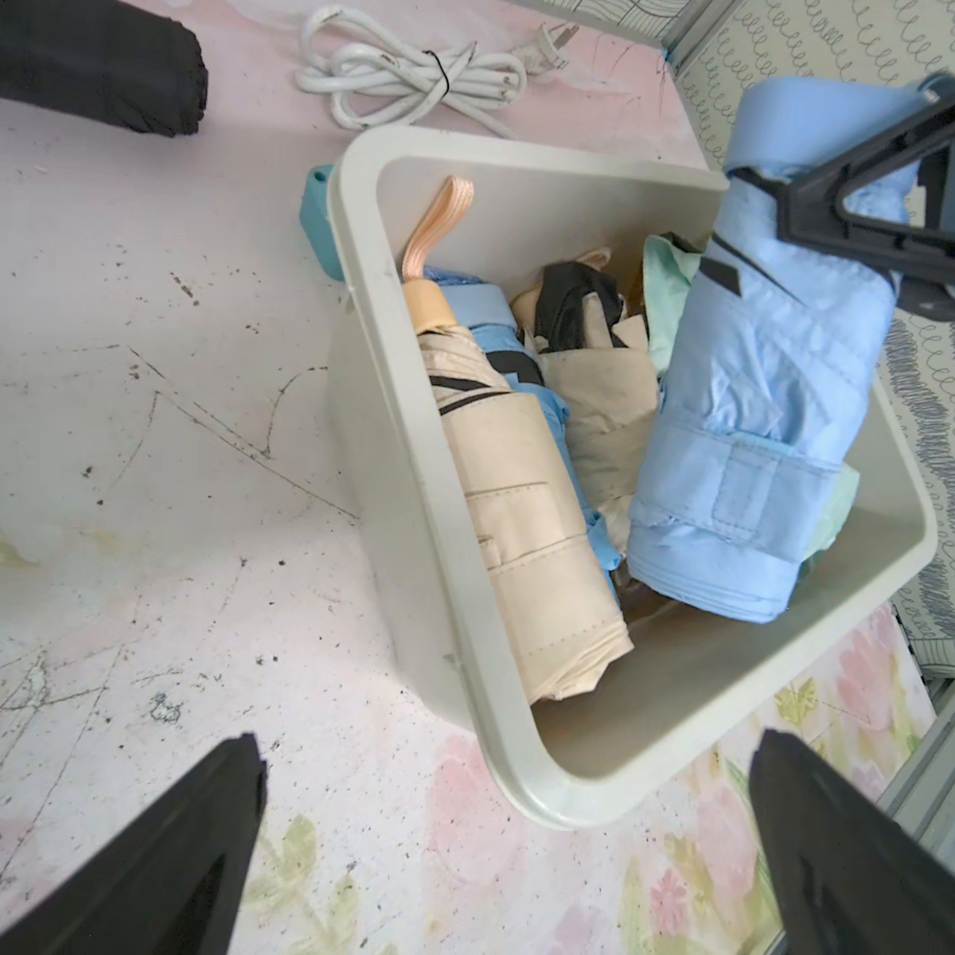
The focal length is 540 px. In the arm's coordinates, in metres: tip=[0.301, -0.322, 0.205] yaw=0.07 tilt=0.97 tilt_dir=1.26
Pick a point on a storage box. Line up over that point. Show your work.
Storage box: at (416, 462)
Where the gripper would land: (311, 734)
Offset right in the image ≈ -0.008 m, after correcting for the viewing angle (in raw pixels, the point is right of the landing spot)
Offset up in the image ≈ 0.069 m
Image right, in the arm's axes = (cos(yaw), sin(yaw)) = (cos(0.07), sin(0.07)) = (0.998, 0.070)
Image up, in the arm's axes = (-sin(yaw), cos(yaw)) = (-0.070, 0.998)
Move = offset right * image right + offset up * image up = -0.008 * (0.998, 0.070) + 0.069 * (-0.070, 0.998) = (-0.013, 0.068) m
New position = tip + move = (0.301, -0.322) + (-0.013, 0.068) = (0.288, -0.254) m
Distance to move = sqrt((-0.013)^2 + 0.068^2) = 0.069 m
Lined up to begin with (within 0.02 m)? 0.069 >= 0.02, so no
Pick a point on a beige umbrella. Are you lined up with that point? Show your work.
Beige umbrella: at (516, 496)
Where the gripper would land: (311, 734)
Offset right in the image ≈ 0.035 m
Offset up in the image ≈ 0.073 m
Image right, in the arm's axes = (cos(yaw), sin(yaw)) = (cos(0.07), sin(0.07)) = (0.998, 0.070)
Image up, in the arm's axes = (-sin(yaw), cos(yaw)) = (-0.070, 0.998)
Move = offset right * image right + offset up * image up = 0.035 * (0.998, 0.070) + 0.073 * (-0.070, 0.998) = (0.030, 0.075) m
New position = tip + move = (0.301, -0.322) + (0.030, 0.075) = (0.331, -0.247) m
Distance to move = sqrt(0.030^2 + 0.075^2) = 0.081 m
Lined up (within 0.02 m)? 0.081 >= 0.02, so no
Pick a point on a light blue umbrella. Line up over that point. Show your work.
Light blue umbrella: at (756, 396)
Where the gripper would land: (311, 734)
Offset right in the image ≈ 0.091 m
Offset up in the image ≈ 0.096 m
Image right, in the arm's axes = (cos(yaw), sin(yaw)) = (cos(0.07), sin(0.07)) = (0.998, 0.070)
Image up, in the arm's axes = (-sin(yaw), cos(yaw)) = (-0.070, 0.998)
Move = offset right * image right + offset up * image up = 0.091 * (0.998, 0.070) + 0.096 * (-0.070, 0.998) = (0.084, 0.102) m
New position = tip + move = (0.301, -0.322) + (0.084, 0.102) = (0.385, -0.220) m
Distance to move = sqrt(0.084^2 + 0.102^2) = 0.132 m
Lined up to begin with (within 0.02 m)? 0.132 >= 0.02, so no
